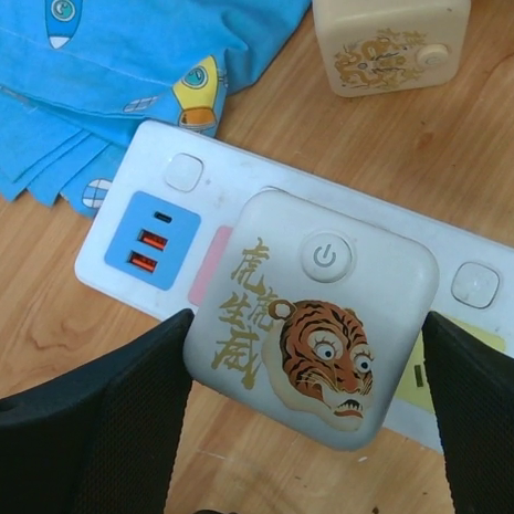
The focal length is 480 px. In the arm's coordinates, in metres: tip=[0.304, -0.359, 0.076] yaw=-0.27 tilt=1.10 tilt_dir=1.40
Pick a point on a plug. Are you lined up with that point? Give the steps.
Plug: pixel (157, 231)
Spot straight below the gripper: (311, 318)
Gap right in the picture ≈ -0.072 m
Gap up in the picture ≈ 0.038 m
Picture right, in the arm's axes = (cos(yaw), sin(yaw)) = (cos(-0.27), sin(-0.27)) = (0.964, -0.267)
Picture up, in the arm's axes = (-sin(yaw), cos(yaw)) = (0.267, 0.964)
Move = gap right · picture right + gap up · picture up = -0.072 · (0.964, -0.267) + 0.038 · (0.267, 0.964) = (-0.059, 0.056) m
New position = tip + move = (0.304, -0.359) + (-0.059, 0.056) = (0.245, -0.303) m
Length of the move = √((-0.059)² + 0.056²) = 0.081 m
Lined up (within 0.02 m)? 0.081 ≥ 0.02, so no
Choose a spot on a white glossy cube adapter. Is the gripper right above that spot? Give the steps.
White glossy cube adapter: pixel (388, 30)
Spot straight below the gripper: (311, 318)
Gap right in the picture ≈ 0.025 m
Gap up in the picture ≈ 0.108 m
Picture right, in the arm's axes = (cos(yaw), sin(yaw)) = (cos(-0.27), sin(-0.27)) = (0.964, -0.267)
Picture up, in the arm's axes = (-sin(yaw), cos(yaw)) = (0.267, 0.964)
Move = gap right · picture right + gap up · picture up = 0.025 · (0.964, -0.267) + 0.108 · (0.267, 0.964) = (0.053, 0.097) m
New position = tip + move = (0.304, -0.359) + (0.053, 0.097) = (0.357, -0.262) m
Length of the move = √(0.053² + 0.097²) = 0.111 m
Lined up (within 0.02 m)? 0.111 ≥ 0.02, so no
